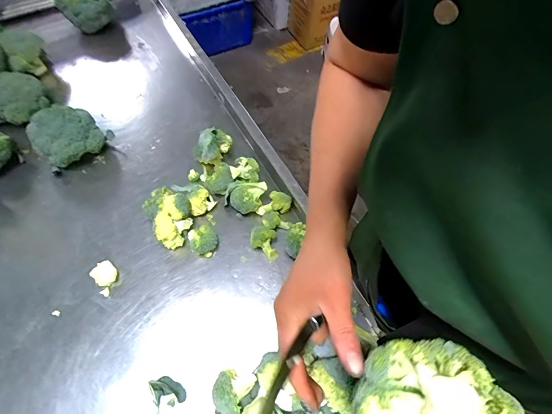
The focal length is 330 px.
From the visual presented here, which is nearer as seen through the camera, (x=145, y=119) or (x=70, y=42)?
(x=145, y=119)

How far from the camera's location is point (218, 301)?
52.4 cm

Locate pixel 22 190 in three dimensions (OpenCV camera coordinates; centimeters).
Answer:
(-47.5, -3.1, 62.1)

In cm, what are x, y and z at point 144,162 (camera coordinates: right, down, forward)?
(-25.5, -8.7, 64.4)

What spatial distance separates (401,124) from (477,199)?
6.4 cm

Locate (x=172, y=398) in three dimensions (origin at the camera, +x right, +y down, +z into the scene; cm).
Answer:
(-14.2, 26.1, 45.2)

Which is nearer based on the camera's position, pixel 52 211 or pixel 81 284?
pixel 81 284

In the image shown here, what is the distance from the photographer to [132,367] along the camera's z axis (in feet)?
1.550

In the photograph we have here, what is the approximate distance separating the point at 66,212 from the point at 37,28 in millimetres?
557

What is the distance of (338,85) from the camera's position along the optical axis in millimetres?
385

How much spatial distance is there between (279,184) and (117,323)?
1.208 feet

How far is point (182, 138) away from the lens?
0.675 meters

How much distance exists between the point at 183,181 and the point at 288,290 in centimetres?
42.0

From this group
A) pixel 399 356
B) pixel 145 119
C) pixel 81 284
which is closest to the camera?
pixel 399 356

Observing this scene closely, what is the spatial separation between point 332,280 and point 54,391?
42.9cm

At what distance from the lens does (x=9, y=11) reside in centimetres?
79.1

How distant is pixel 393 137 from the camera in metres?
0.219

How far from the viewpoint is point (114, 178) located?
62.2cm

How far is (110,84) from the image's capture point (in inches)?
36.19

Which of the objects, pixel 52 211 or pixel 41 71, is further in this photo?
pixel 41 71

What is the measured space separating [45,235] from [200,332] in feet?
1.063

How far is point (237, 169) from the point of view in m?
0.600

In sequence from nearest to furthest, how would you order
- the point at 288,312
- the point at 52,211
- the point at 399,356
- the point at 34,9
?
the point at 399,356, the point at 288,312, the point at 52,211, the point at 34,9
